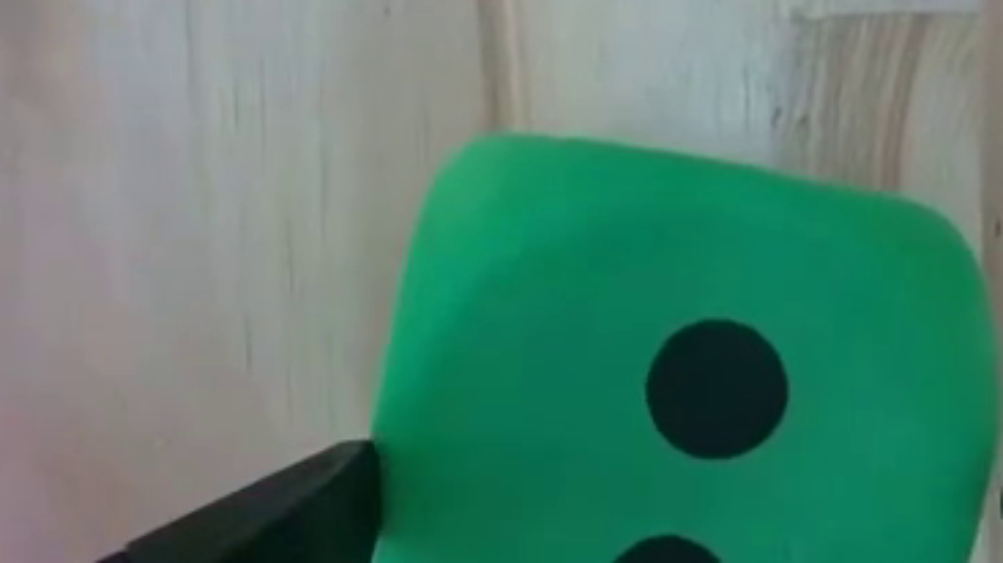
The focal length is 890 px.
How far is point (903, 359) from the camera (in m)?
0.105
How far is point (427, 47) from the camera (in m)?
0.174
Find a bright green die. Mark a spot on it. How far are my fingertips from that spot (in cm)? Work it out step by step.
Where the fingertips would meet: pixel (698, 474), depth: about 11.0 cm
Bright green die: pixel (679, 463), depth: about 10.5 cm
Forward = object depth - fingertip depth = 10.5 - 11.0 = -0.5 cm
Right of the fingertips: about -0.3 cm
Down from the fingertips: about -0.2 cm
Straight-line distance = sqrt(forward^2 + right^2 + down^2) = sqrt((-0.5)^2 + (-0.3)^2 + (-0.2)^2) = 0.6 cm
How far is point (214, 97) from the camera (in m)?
0.174
